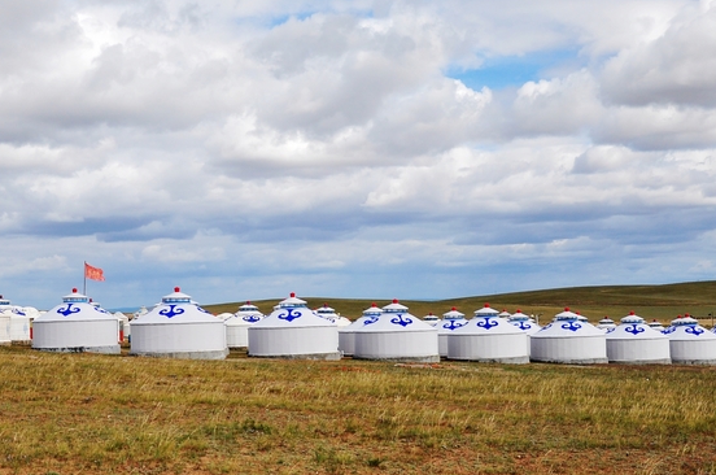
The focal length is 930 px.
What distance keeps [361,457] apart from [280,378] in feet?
62.1

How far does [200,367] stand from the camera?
4218 cm

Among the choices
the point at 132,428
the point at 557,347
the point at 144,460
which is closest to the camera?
the point at 144,460

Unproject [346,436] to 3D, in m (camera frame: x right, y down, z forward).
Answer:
(-0.30, 5.17, 24.17)

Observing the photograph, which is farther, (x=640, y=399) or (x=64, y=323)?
(x=64, y=323)

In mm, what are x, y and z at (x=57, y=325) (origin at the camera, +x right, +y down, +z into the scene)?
(-19927, 5839, 60420)

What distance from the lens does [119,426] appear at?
23.0 metres

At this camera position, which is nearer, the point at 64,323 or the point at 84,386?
the point at 84,386

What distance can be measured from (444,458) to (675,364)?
199 feet

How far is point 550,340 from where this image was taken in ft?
238

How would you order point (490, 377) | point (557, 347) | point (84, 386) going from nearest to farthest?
point (84, 386) → point (490, 377) → point (557, 347)

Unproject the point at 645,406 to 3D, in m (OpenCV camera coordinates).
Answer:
(9.63, 5.73, 32.36)

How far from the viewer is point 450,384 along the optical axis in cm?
3885

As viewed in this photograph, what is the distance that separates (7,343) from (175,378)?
1685 inches

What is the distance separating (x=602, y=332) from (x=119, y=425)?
187ft

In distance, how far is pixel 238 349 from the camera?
7485cm

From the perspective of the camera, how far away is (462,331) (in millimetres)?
69581

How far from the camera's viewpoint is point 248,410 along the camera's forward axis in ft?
92.3

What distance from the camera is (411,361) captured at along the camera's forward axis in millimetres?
63709

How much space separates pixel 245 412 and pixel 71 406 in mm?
5191

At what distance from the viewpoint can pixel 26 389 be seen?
30.3 m

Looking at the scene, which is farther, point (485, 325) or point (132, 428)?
point (485, 325)

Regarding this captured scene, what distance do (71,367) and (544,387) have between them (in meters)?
19.9
